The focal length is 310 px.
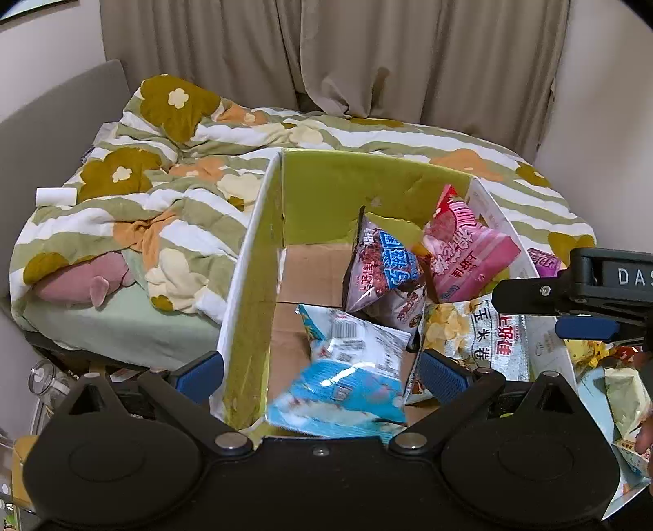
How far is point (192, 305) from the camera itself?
0.57m

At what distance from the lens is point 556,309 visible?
0.11 meters

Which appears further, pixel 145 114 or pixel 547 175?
pixel 547 175

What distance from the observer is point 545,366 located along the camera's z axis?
19.2 centimetres

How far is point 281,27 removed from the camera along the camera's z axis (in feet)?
2.99

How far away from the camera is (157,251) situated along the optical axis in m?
0.59

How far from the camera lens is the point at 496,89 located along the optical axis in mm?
1033

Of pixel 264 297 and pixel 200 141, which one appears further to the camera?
pixel 200 141

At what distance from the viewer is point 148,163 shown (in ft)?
2.50

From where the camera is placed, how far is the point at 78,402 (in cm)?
6.6

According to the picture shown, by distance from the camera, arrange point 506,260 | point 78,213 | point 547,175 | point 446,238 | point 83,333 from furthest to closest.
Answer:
point 547,175
point 83,333
point 78,213
point 446,238
point 506,260

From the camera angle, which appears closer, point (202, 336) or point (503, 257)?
point (503, 257)

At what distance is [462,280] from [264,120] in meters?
1.02

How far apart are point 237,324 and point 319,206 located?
21.5 centimetres

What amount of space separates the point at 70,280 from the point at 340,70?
122.9 cm

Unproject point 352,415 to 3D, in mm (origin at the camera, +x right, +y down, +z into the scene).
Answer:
(22, 90, 195)

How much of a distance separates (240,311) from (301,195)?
200 millimetres

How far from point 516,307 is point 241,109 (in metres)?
1.18

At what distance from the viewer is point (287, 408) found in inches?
7.70

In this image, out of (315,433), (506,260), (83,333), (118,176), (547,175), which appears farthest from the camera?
(547,175)

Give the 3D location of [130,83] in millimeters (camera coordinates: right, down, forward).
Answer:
(-923, -972, 1020)

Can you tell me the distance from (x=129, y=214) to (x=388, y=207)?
596 mm

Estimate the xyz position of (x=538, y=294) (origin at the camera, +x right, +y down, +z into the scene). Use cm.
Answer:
(10.6, 0.5, 12.1)
